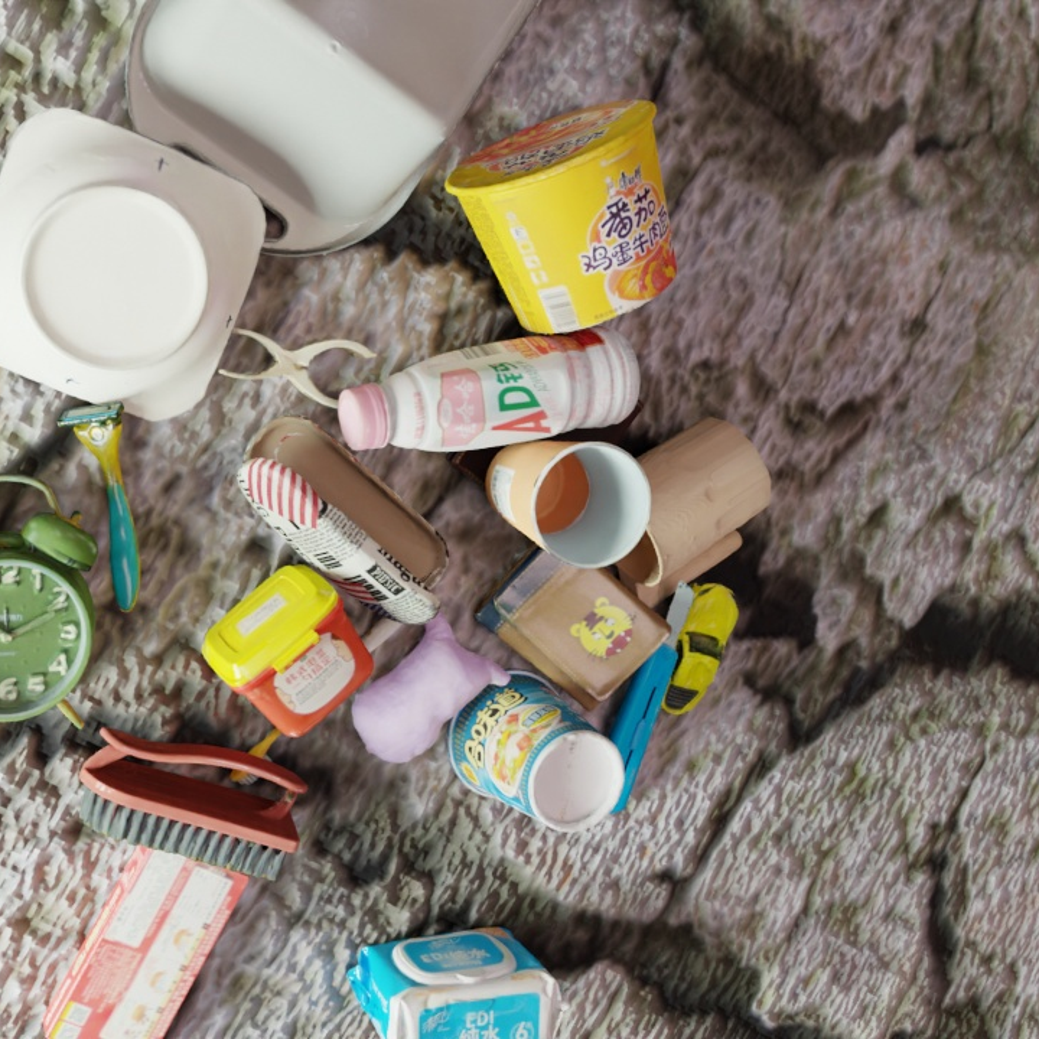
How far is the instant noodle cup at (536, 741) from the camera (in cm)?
91.9
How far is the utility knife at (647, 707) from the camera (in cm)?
97.3
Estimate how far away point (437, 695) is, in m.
0.901
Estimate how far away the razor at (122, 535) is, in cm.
83.6
